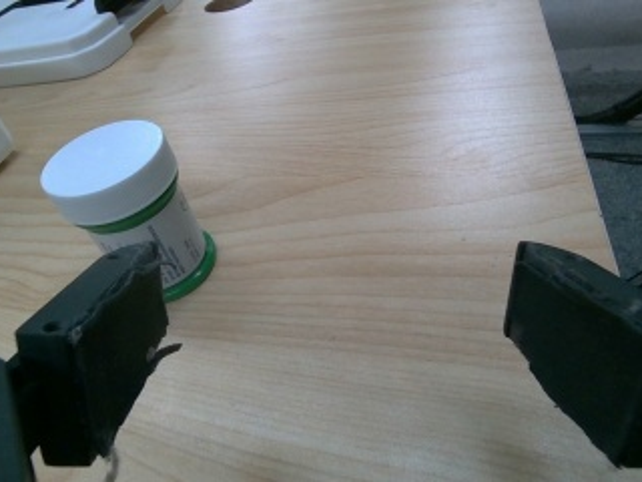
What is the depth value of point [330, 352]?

I'd estimate 0.133 metres.

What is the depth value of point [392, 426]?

I'd estimate 0.115 metres.

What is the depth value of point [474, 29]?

I'd estimate 0.274 metres.

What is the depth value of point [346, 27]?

I'd estimate 0.311 metres.

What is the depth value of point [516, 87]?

I'd estimate 0.218 metres.

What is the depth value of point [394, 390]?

I'd estimate 0.121 metres.

